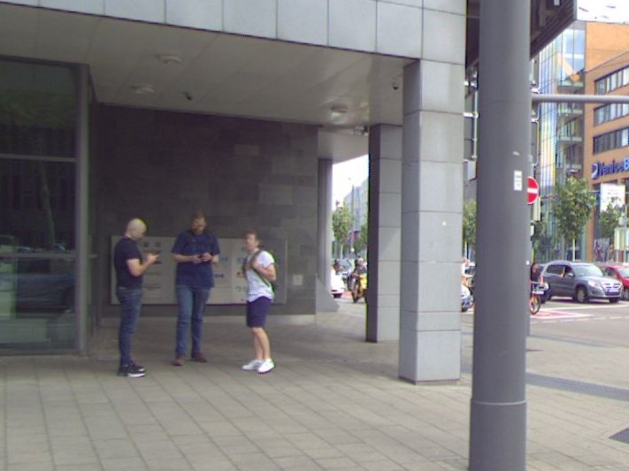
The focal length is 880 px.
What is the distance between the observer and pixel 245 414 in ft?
26.9

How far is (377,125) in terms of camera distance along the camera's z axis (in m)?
16.3

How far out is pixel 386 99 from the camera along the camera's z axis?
14.1 metres

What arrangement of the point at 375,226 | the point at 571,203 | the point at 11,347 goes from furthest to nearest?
the point at 571,203 > the point at 375,226 > the point at 11,347

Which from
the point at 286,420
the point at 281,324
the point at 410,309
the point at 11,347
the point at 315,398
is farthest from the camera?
the point at 281,324

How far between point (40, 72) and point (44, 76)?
230 mm

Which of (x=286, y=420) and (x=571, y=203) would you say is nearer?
(x=286, y=420)

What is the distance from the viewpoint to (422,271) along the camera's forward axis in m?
10.8

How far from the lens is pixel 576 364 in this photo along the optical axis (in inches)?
511

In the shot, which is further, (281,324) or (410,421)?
(281,324)

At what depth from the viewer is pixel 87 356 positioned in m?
11.7

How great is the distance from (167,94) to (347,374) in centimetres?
578

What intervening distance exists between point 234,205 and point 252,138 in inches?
57.8

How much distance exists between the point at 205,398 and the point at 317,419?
1.46 m

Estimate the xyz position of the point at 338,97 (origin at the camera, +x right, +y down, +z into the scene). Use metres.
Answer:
(0.41, -2.09, 14.09)

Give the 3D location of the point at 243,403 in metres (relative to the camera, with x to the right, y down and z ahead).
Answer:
(-0.66, 1.58, 8.74)

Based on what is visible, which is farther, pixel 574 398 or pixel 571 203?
pixel 571 203

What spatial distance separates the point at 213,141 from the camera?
64.1 feet

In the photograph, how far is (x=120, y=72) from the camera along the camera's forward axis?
12968mm

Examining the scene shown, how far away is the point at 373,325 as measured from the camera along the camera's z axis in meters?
16.2

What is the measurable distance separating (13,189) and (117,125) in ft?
7.49

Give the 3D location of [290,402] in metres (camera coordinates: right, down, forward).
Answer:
(-0.22, 1.62, 8.95)

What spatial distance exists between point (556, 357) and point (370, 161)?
5.09 metres
